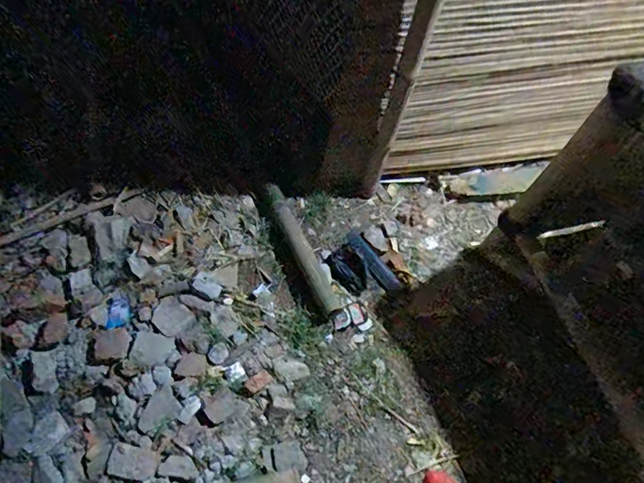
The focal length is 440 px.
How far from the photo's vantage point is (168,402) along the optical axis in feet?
4.552

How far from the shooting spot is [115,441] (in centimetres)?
131.9

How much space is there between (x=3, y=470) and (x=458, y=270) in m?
1.699

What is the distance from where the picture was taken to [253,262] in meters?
1.741

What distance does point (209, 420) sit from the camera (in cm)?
138.3

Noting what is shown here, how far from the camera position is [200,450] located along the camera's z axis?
4.357 ft

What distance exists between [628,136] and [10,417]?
81.37 inches

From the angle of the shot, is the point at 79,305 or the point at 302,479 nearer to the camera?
the point at 302,479

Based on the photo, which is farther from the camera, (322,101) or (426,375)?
(322,101)

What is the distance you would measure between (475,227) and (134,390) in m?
1.476

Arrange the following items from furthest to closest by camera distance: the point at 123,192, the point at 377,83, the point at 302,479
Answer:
the point at 123,192
the point at 377,83
the point at 302,479

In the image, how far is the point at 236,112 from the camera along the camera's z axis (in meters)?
1.661

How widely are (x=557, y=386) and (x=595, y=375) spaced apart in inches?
4.53

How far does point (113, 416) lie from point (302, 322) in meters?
0.702

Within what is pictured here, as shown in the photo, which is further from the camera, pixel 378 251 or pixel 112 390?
pixel 378 251

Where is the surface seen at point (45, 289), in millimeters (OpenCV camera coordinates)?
(-1054, 183, 1577)

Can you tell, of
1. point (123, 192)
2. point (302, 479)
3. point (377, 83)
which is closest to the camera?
point (302, 479)

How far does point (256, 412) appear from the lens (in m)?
1.407

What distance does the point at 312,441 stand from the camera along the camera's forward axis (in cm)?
135.9

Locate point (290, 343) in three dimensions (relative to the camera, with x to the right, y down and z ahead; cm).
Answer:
(-11.7, 36.7, 155.4)

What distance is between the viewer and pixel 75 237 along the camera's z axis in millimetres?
1703

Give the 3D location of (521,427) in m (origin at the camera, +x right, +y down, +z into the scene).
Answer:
(0.615, 0.579, 1.408)

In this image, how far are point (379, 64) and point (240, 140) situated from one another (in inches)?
24.37
